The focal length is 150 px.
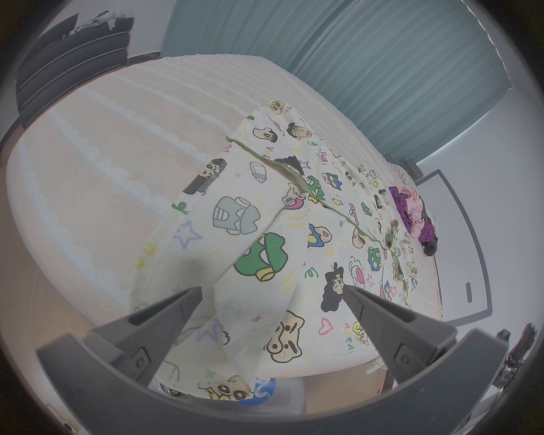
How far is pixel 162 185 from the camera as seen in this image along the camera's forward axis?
11.9cm

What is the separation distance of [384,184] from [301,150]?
578mm

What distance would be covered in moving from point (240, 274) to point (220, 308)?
30 millimetres

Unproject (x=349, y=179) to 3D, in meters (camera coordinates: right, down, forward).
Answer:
(0.194, -0.093, 0.330)

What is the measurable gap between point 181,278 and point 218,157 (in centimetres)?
13.7

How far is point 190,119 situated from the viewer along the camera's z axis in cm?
17.1

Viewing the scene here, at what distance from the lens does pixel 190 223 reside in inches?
4.66

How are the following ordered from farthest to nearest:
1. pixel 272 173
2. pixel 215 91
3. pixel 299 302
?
1. pixel 215 91
2. pixel 272 173
3. pixel 299 302

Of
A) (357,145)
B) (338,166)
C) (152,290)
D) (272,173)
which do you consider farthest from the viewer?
(357,145)

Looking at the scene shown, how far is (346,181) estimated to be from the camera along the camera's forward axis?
1.021 ft

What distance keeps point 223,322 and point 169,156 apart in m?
0.169

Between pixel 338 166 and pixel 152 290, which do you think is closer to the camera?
pixel 152 290

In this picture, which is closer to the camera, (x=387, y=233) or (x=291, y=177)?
(x=291, y=177)

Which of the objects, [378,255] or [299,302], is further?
[378,255]

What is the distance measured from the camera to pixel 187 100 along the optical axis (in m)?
0.186

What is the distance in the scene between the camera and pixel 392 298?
22.8 cm

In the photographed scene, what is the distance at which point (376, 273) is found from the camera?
9.16 inches

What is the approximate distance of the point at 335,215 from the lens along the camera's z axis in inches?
8.76

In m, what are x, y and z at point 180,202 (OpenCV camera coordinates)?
(-0.083, -0.014, 0.122)

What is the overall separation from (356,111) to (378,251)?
1.573 metres

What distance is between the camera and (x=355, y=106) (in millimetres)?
1109

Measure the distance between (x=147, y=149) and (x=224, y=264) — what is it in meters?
0.149

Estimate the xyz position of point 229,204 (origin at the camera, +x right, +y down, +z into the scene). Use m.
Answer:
(-0.042, -0.013, 0.146)
